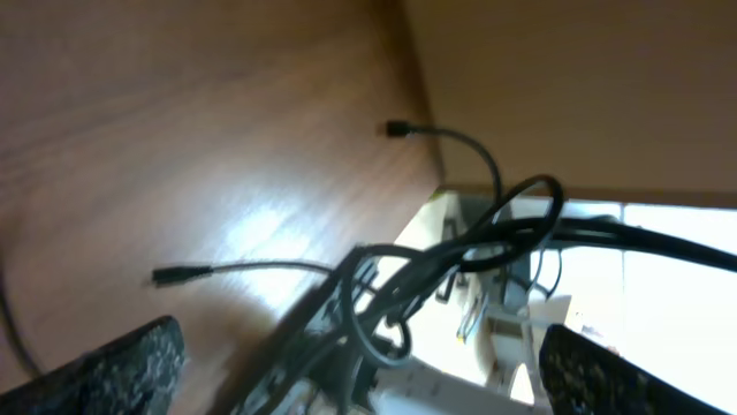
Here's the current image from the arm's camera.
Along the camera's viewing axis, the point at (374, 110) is 0.663 m out.
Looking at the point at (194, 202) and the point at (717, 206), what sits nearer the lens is the point at (194, 202).
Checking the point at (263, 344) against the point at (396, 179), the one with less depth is the point at (263, 344).
